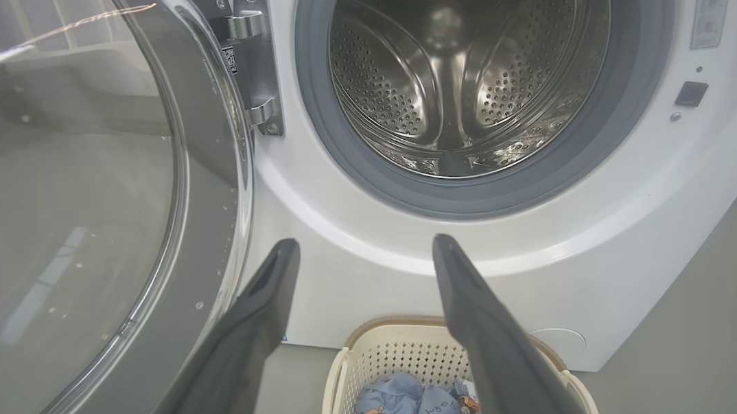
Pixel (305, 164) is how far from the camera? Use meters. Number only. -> 0.366
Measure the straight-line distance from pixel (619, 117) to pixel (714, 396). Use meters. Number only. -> 0.535
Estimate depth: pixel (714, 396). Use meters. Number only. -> 0.509
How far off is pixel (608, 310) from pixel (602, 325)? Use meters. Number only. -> 0.036
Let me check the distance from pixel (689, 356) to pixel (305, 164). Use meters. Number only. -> 0.718
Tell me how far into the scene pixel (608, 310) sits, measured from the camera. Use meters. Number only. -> 0.438
